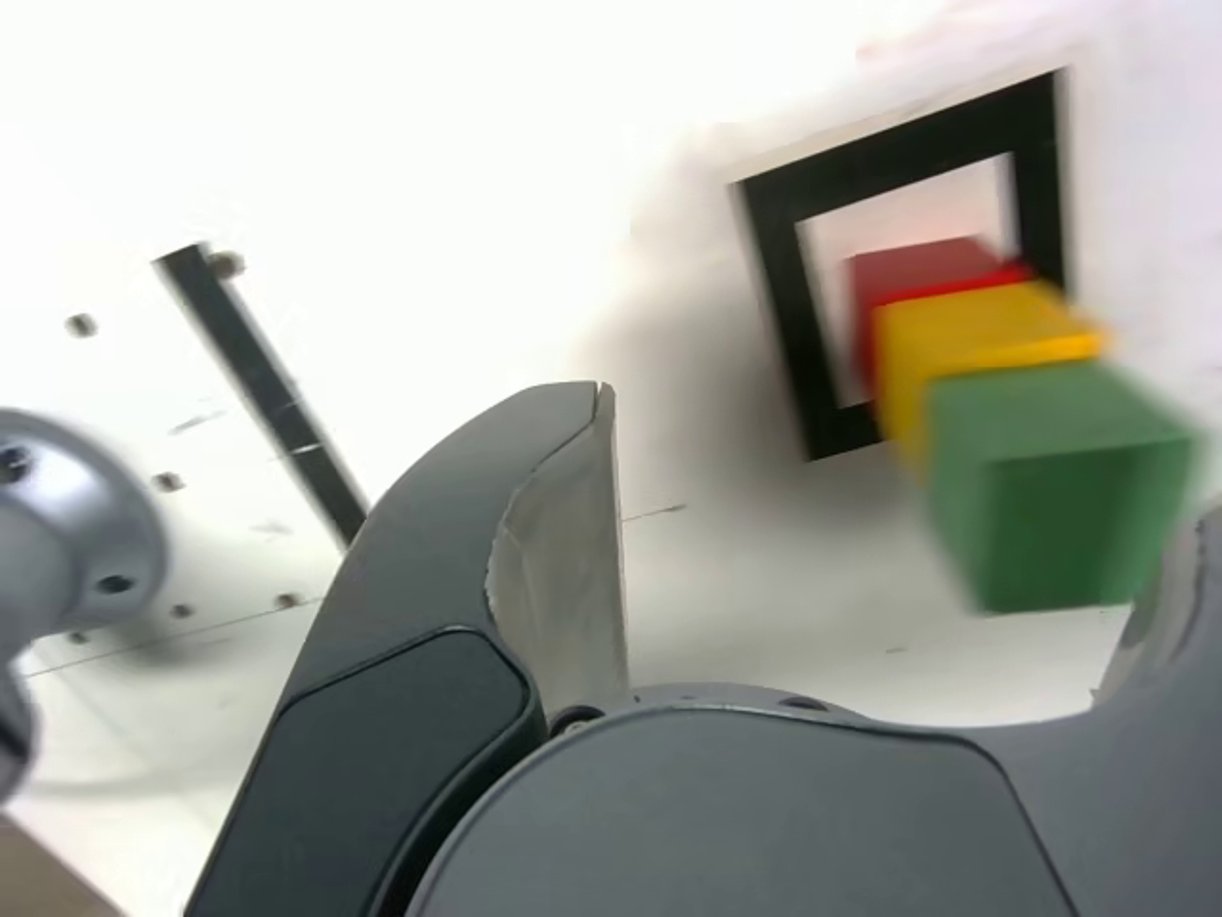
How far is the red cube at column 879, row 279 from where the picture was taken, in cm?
22.6cm.

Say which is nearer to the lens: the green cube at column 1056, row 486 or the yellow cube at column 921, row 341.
The green cube.

